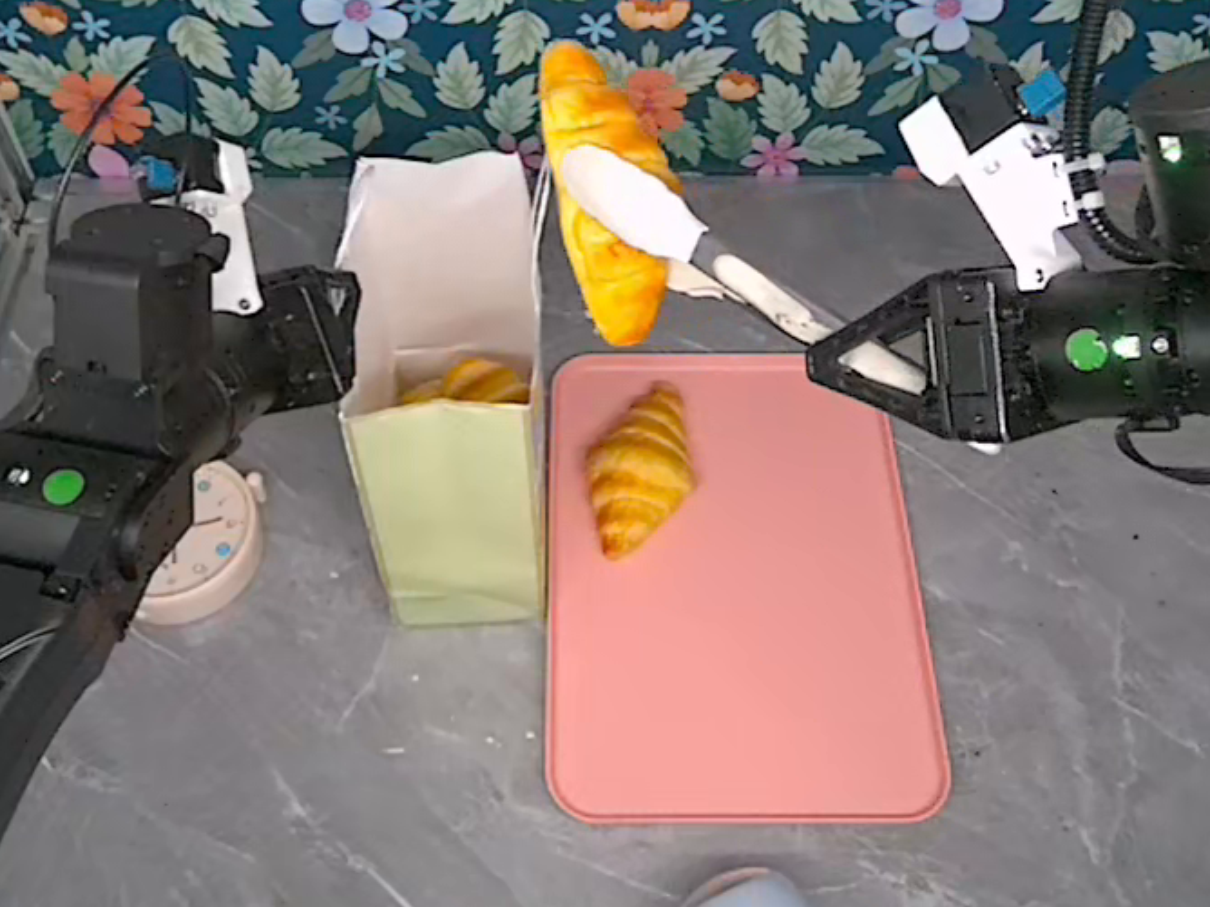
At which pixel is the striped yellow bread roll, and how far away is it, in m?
(473, 379), 0.952 m
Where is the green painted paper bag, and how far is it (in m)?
(442, 402), 0.761 m
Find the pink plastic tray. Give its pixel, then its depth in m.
(738, 632), 0.966 m
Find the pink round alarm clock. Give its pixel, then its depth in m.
(205, 576), 0.951 m
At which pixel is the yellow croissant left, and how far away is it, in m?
(640, 464), 0.985 m
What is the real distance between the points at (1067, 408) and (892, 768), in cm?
46.7
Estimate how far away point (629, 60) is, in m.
1.168
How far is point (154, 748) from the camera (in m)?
0.910
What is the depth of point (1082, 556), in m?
0.992
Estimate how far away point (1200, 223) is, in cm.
44.3
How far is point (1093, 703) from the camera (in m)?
0.925
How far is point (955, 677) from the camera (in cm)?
93.2
